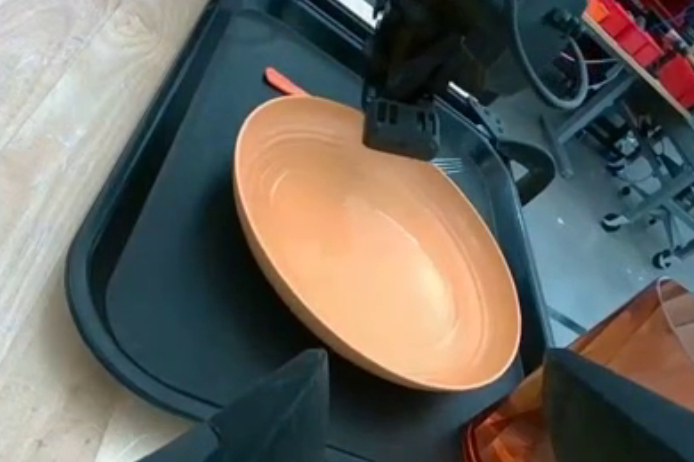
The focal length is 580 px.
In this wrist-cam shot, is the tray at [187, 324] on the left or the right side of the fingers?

Left

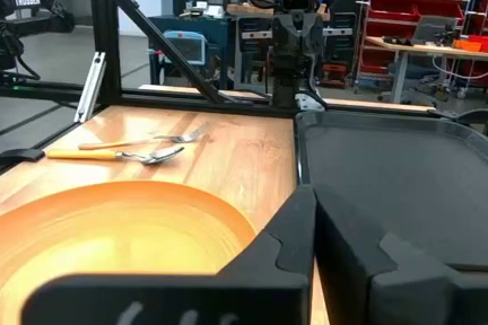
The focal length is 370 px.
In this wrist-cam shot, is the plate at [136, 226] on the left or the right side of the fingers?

Left

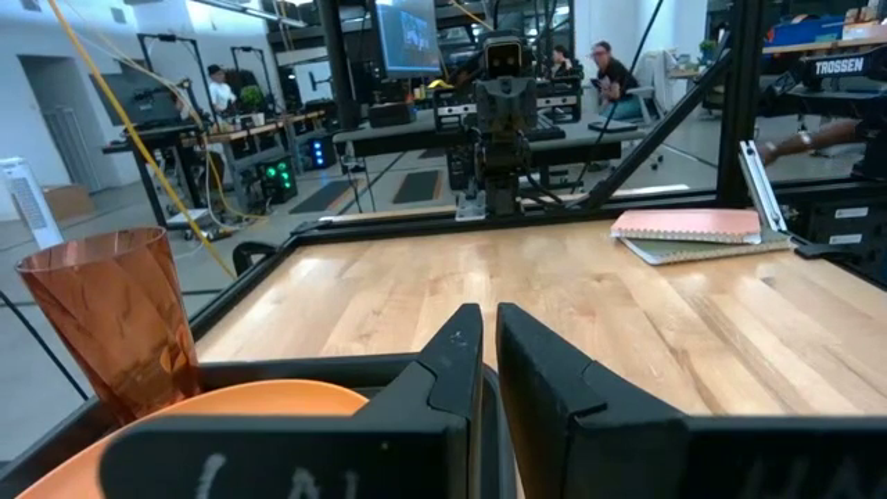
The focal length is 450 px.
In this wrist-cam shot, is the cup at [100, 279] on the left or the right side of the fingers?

Left

